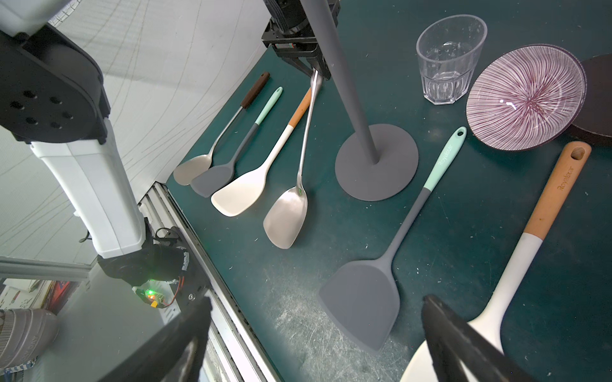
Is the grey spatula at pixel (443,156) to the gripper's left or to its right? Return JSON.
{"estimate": "right"}
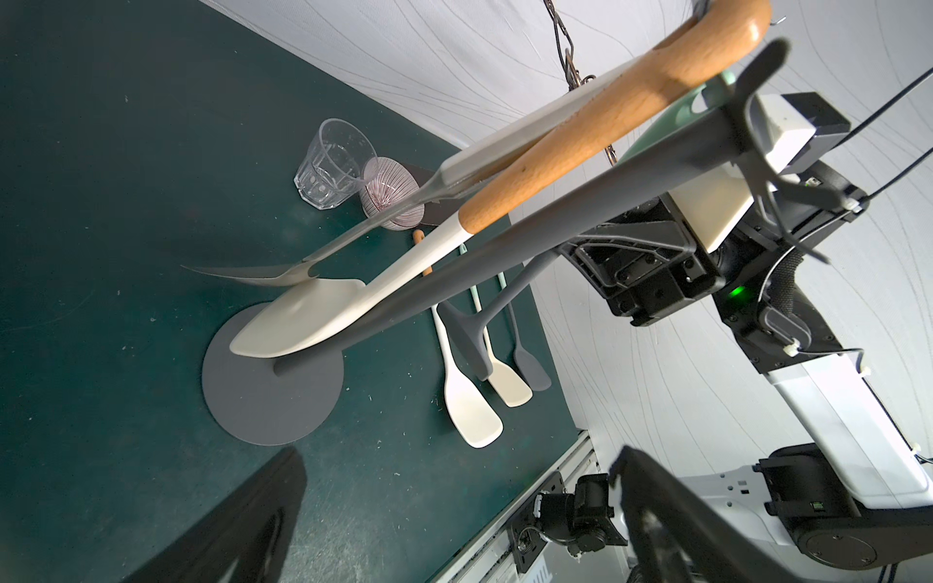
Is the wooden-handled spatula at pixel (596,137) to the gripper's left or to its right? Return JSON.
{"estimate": "right"}
